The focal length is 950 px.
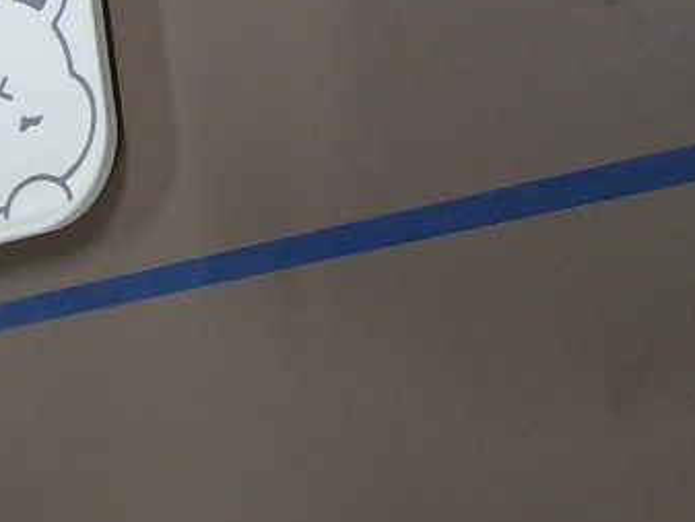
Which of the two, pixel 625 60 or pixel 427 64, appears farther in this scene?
pixel 427 64

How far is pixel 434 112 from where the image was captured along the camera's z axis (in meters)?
0.293

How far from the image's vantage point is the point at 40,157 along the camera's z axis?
35.3cm

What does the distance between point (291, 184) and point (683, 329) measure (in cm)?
12.9

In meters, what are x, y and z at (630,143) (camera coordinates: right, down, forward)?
(0.080, -0.033, 0.268)

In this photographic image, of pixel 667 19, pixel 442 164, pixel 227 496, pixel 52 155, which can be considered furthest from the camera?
pixel 52 155

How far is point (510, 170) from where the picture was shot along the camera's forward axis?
0.927 ft

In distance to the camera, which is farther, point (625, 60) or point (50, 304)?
point (50, 304)

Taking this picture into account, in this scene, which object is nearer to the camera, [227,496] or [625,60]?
[625,60]

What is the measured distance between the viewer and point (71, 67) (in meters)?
0.349

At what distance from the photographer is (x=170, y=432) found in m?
0.327

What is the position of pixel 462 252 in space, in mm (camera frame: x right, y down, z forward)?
(35, -3, 288)

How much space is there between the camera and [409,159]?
296 mm

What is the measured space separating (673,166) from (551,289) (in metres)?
0.049

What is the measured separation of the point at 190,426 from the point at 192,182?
0.269ft

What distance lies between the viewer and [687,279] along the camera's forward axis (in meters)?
0.261

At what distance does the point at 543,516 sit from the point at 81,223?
18.8cm

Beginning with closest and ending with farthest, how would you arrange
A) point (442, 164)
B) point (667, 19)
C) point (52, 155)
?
point (667, 19) → point (442, 164) → point (52, 155)

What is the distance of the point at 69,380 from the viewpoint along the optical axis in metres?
0.346

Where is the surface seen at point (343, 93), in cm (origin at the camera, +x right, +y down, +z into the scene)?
(-0.1, -5.4, 30.6)

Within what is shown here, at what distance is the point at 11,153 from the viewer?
14.11 inches

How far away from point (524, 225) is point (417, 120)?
0.047m

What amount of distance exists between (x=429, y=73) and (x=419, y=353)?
0.284 ft
